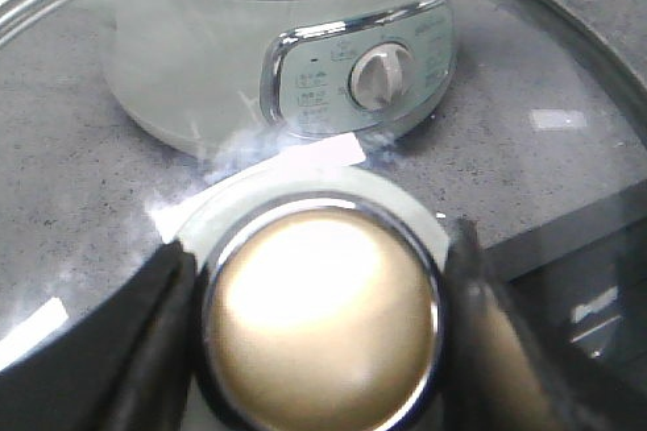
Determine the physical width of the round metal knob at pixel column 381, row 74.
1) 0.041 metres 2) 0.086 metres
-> 1
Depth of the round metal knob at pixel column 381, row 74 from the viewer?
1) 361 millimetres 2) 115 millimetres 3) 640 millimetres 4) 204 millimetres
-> 1
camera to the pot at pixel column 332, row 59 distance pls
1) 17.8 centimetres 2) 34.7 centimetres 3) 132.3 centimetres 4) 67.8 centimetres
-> 2
